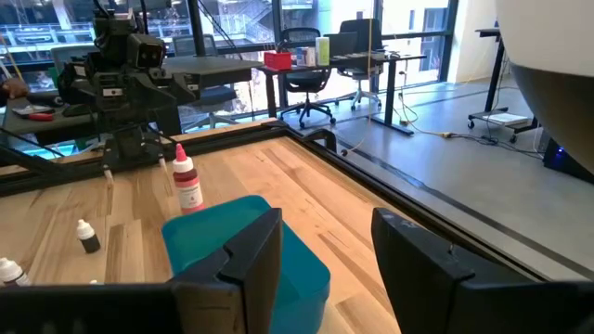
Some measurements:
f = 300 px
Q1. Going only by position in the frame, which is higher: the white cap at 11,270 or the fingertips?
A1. the fingertips

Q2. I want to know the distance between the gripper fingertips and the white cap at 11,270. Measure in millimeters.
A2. 419mm

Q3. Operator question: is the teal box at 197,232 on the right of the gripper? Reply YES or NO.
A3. NO

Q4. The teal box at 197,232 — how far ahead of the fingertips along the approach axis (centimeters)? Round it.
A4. 21cm

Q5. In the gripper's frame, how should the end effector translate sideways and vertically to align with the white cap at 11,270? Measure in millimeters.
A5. 339mm left, 171mm down

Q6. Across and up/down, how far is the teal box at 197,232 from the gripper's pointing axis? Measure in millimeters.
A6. 134mm left, 138mm down

